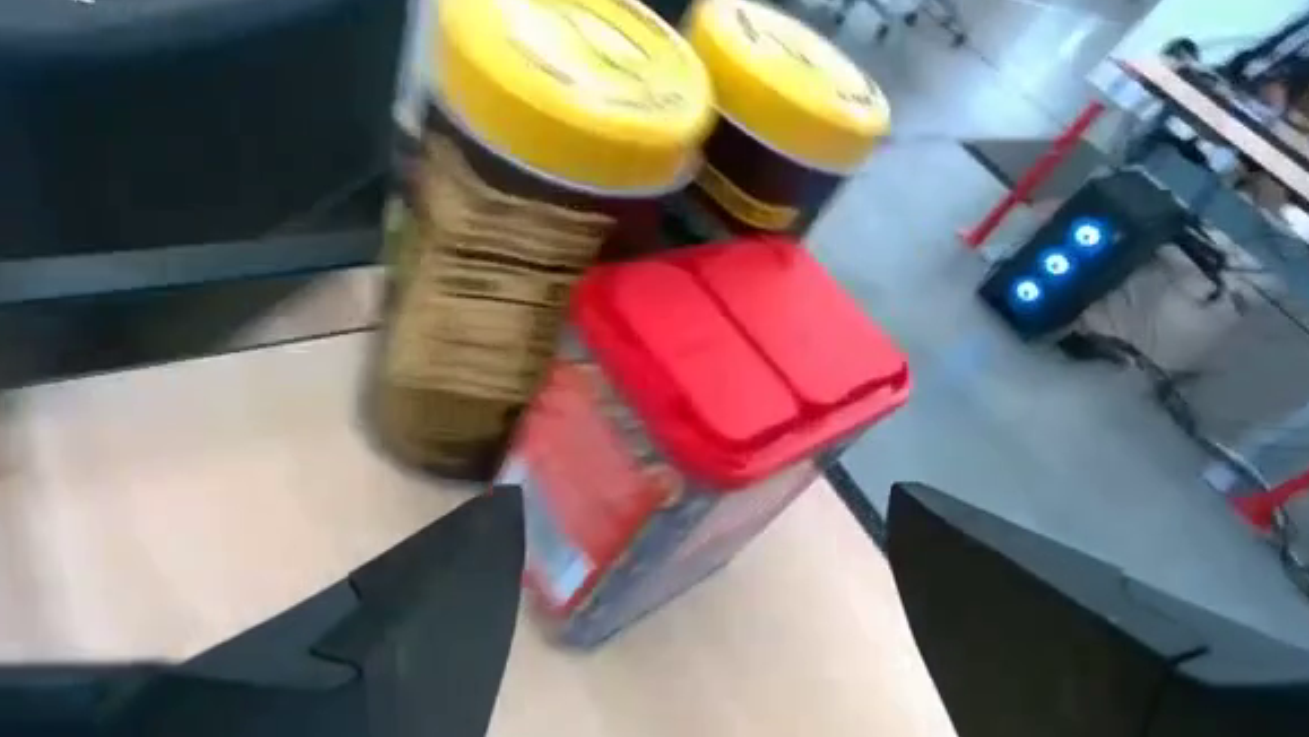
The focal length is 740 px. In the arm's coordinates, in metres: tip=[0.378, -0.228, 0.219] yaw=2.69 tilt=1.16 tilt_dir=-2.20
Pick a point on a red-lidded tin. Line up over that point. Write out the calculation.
Red-lidded tin: at (695, 432)
Spot straight below the gripper: (555, 705)
Offset right in the image ≈ -0.003 m
Offset up in the image ≈ 0.014 m
Image right, in the arm's axes = (cos(yaw), sin(yaw)) = (cos(2.69), sin(2.69)) = (-0.900, 0.436)
Image up, in the arm's axes = (-sin(yaw), cos(yaw)) = (-0.436, -0.900)
Move = offset right · image right + offset up · image up = -0.003 · (-0.900, 0.436) + 0.014 · (-0.436, -0.900) = (-0.003, -0.014) m
Goal = tip + move = (0.378, -0.228) + (-0.003, -0.014) = (0.375, -0.242) m
Length of the move = √((-0.003)² + (-0.014)²) = 0.014 m
Already lined up (within 0.02 m)? 0.014 < 0.02, so yes
